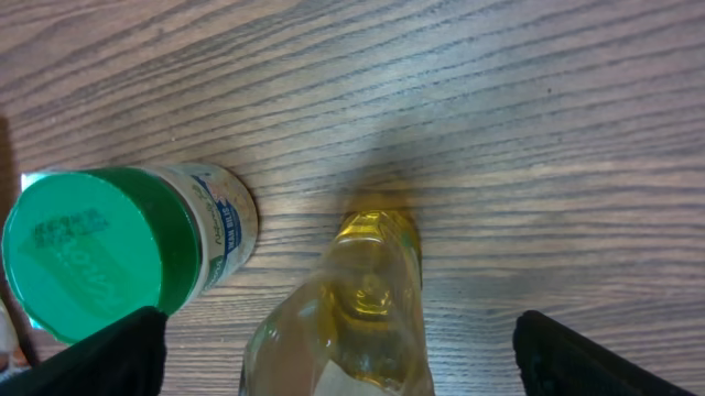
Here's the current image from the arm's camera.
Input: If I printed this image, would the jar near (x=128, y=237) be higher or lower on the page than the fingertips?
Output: higher
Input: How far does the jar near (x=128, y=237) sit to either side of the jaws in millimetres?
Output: left by 76 mm
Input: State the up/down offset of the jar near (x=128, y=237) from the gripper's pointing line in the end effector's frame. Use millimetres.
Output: up by 8 mm
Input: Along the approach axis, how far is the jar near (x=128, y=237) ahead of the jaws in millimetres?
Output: 33 mm
